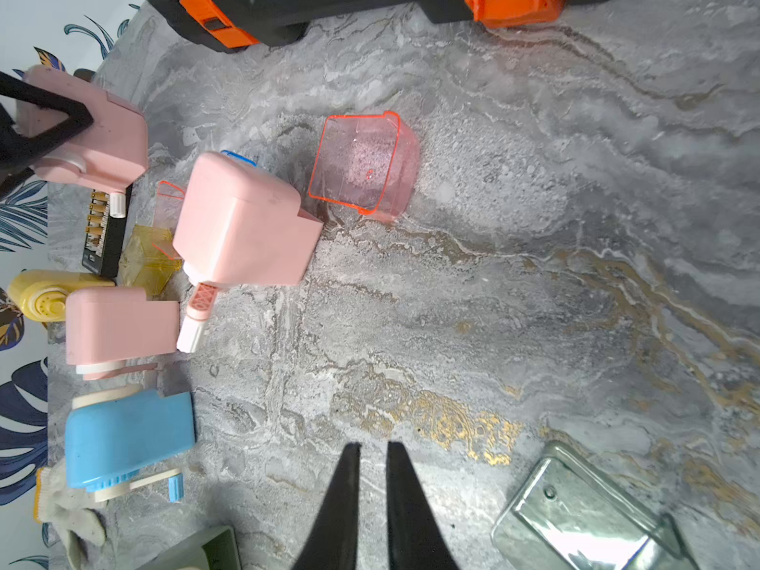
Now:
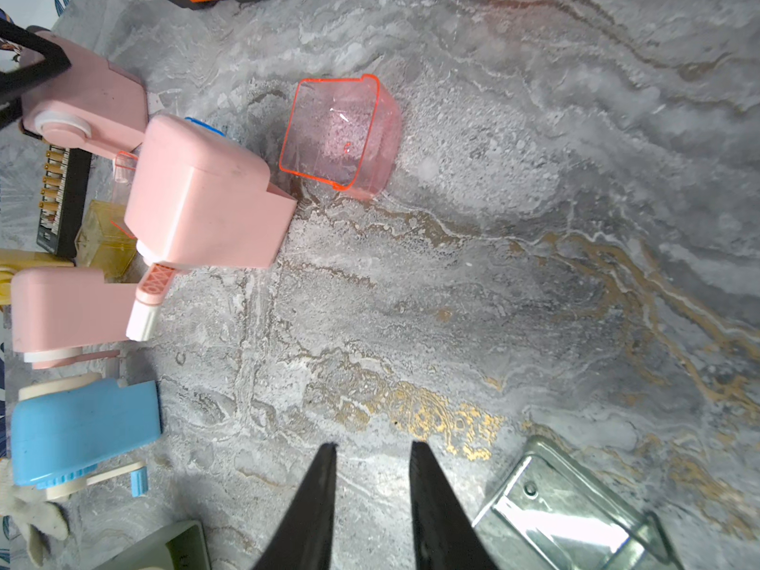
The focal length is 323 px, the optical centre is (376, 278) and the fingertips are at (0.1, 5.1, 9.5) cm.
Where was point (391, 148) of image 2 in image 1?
[410, 174]
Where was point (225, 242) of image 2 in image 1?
[261, 263]
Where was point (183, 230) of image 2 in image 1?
[227, 253]
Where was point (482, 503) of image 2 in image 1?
[504, 507]
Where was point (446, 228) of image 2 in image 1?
[463, 246]
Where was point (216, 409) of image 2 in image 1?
[248, 418]
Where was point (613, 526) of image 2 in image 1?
[632, 528]
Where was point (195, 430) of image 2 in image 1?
[228, 438]
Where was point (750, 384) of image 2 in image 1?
[757, 390]
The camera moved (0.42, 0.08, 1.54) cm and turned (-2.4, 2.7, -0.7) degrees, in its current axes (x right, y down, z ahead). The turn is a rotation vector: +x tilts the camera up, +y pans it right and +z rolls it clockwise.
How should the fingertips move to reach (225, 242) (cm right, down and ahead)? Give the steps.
Same point in image 1: (261, 263)
Lens distortion: small
Corrected for the turn = (261, 263) rotated by (2.4, -2.7, 0.7) degrees = (243, 247)
Parallax in x = 243 − 225 = 18 px
Pixels from centre = 243 − 376 = -133 px
Depth = (focal length × move right − pixels from centre × move ahead) ÷ parallax = (323 × 0.42 − (-133) × 1.54) ÷ 18 = (135.66 − (-204.82)) ÷ 18 = 340.48 ÷ 18 = 18.9 cm
Right of the camera ≈ -8.8 cm
Down from the camera ≈ -1.9 cm
From the fingertips = (right, down, depth) − fingertips = (-8.8, -1.9, 18.9) − (0.1, 5.1, 9.5) = (-8.9, -7.0, 9.4) cm
Would the fingertips close on that exact spot? no
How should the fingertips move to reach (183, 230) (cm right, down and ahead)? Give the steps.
Same point in image 1: (227, 253)
Lens distortion: small
Corrected for the turn = (227, 253) rotated by (2.4, -2.7, 0.7) degrees = (208, 237)
Parallax in x = 208 − 183 = 25 px
Pixels from centre = 208 − 376 = -168 px
Depth = (focal length × move right − pixels from centre × move ahead) ÷ parallax = (323 × 0.42 − (-168) × 1.54) ÷ 25 = (135.66 − (-258.72)) ÷ 25 = 394.38 ÷ 25 = 15.8 cm
Right of the camera ≈ -9.4 cm
Down from the camera ≈ -2.1 cm
From the fingertips = (right, down, depth) − fingertips = (-9.4, -2.1, 15.8) − (0.1, 5.1, 9.5) = (-9.5, -7.2, 6.3) cm
Would the fingertips close on that exact spot? no
